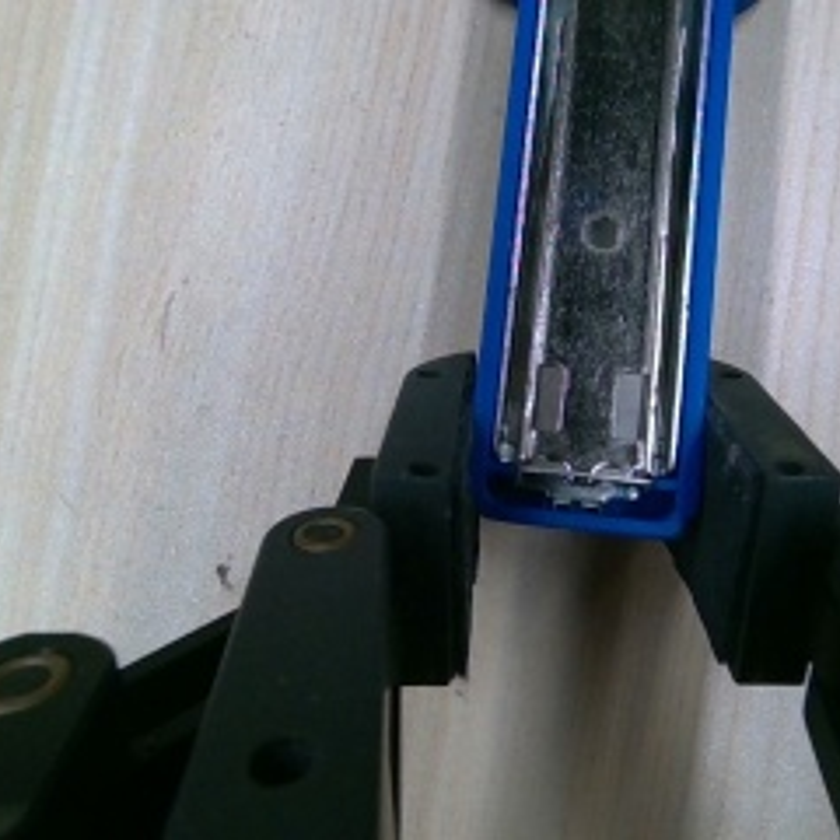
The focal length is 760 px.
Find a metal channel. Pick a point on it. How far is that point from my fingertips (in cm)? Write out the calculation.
Where the fingertips would meet: pixel (589, 433), depth ~ 11.2 cm
Metal channel: pixel (607, 204), depth ~ 9.3 cm
Ahead = object depth - fingertip depth = 9.3 - 11.2 = -1.9 cm
Right of the fingertips ~ 0.1 cm
Down from the fingertips ~ -2.8 cm
Straight-line distance = sqrt(ahead**2 + right**2 + down**2) = sqrt((-1.9)**2 + 0.1**2 + (-2.8)**2) = 3.4 cm
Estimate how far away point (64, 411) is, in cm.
11.9
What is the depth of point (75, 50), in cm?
12.5
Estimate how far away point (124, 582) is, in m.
0.12
